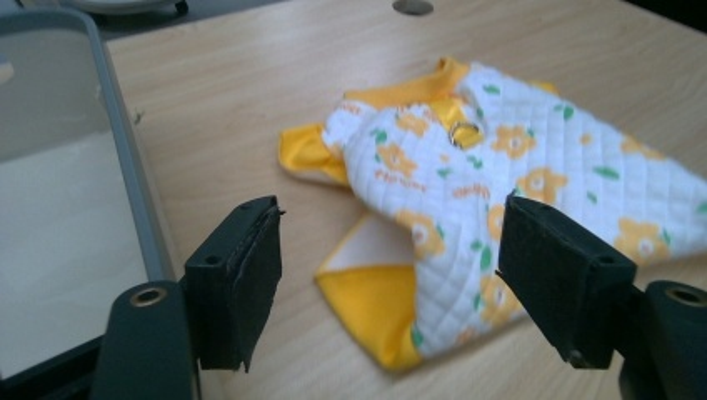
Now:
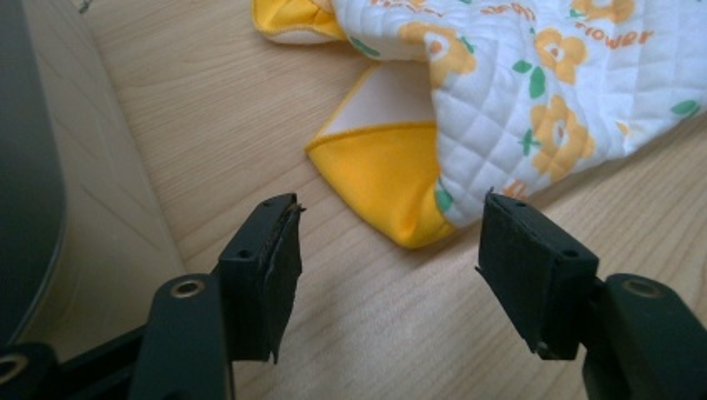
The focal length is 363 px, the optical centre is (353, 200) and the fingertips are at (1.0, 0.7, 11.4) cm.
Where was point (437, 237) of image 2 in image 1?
[410, 365]
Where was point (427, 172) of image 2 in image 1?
[406, 308]
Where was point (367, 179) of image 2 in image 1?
[361, 308]
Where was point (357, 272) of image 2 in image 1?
[348, 385]
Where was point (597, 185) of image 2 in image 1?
[527, 327]
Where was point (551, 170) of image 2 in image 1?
[492, 321]
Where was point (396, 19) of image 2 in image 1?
[393, 201]
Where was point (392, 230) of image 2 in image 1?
[378, 353]
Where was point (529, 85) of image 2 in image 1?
[480, 260]
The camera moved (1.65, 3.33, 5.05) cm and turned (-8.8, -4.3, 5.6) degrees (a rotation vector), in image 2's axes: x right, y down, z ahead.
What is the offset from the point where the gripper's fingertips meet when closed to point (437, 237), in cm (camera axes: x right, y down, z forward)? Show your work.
In image 1: (410, 365)
Lens distortion: small
With the camera's turn undone = (410, 365) rotated by (8.8, 4.3, -5.6) degrees = (447, 296)
Disparity in y = 296 - 237 = 59 px
Pixels from centre = 296 - 200 = 96 px
Depth = (focal length * move down - pixels from centre * move ahead) / disparity = (363 * 3.33 - 96 * 5.05) / 59 = (1208.79 - 484.8) / 59 = 723.99 / 59 = 12.3 cm
Right of the camera = (x - centre x) * depth / focal length = (437 - 353) * 12.3 / 363 = 2.8 cm
Down from the camera = (y - centre y) * depth / focal length = (237 - 200) * 12.3 / 363 = 1.3 cm
Offset = (right, down, depth) - fingertips = (2.8, 1.3, 12.3) - (1.0, 0.7, 11.4) = (1.8, 0.6, 0.9) cm
Between the fingers? maybe
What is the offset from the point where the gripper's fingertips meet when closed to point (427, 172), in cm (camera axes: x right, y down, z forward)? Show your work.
In image 1: (406, 308)
Lens distortion: small
With the camera's turn undone = (406, 308) rotated by (8.8, 4.3, -5.6) degrees = (440, 244)
Disparity in y = 244 - 172 = 72 px
Pixels from centre = 244 - 200 = 44 px
Depth = (focal length * move down - pixels from centre * move ahead) / disparity = (363 * 3.33 - 44 * 5.05) / 72 = (1208.79 - 222.2) / 72 = 986.59 / 72 = 13.7 cm
Right of the camera = (x - centre x) * depth / focal length = (427 - 353) * 13.7 / 363 = 2.8 cm
Down from the camera = (y - centre y) * depth / focal length = (172 - 200) * 13.7 / 363 = -1.1 cm
Offset = (right, down, depth) - fingertips = (2.8, -1.1, 13.7) - (1.0, 0.7, 11.4) = (1.8, -1.8, 2.3) cm
Between the fingers? no
